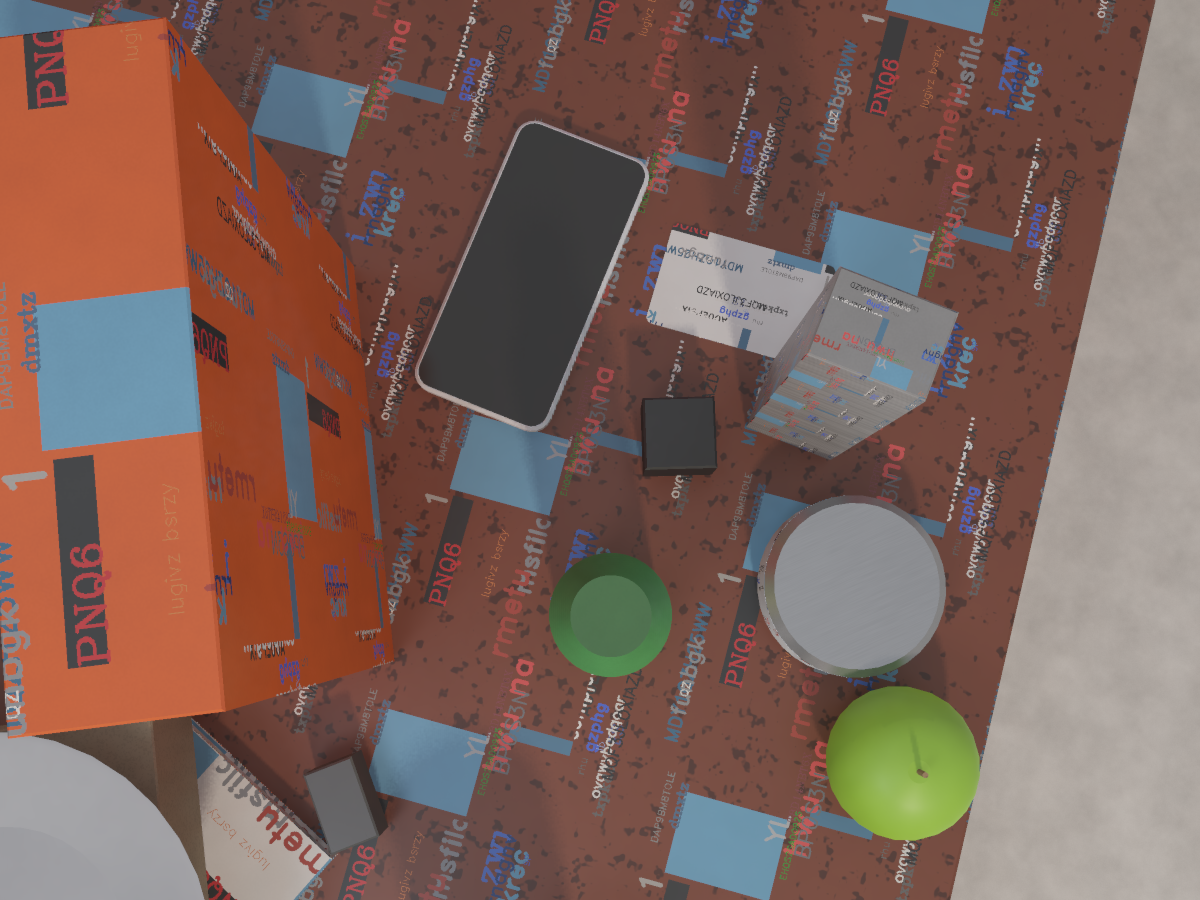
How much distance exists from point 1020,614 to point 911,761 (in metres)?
0.87

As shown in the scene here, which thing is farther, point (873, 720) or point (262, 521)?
point (873, 720)

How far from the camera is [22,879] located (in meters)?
0.52

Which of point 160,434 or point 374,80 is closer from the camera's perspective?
point 160,434

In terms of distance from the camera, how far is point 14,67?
1.158 feet

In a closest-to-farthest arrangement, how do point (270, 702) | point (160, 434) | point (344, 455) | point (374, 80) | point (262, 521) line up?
1. point (160, 434)
2. point (262, 521)
3. point (344, 455)
4. point (270, 702)
5. point (374, 80)

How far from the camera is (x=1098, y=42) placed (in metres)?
0.64

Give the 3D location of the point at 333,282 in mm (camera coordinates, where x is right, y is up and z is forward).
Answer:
(-123, 77, 562)

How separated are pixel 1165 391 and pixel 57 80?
1282 mm

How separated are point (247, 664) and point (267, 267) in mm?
154

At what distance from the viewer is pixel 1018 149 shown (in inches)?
24.74

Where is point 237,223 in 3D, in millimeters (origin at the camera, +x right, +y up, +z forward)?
(-121, 75, 406)

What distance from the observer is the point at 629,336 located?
617 mm

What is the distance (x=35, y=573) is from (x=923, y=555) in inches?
15.16

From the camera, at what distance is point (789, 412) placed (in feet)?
1.76

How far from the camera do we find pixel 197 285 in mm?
354

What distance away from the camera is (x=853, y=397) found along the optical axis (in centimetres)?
46.3
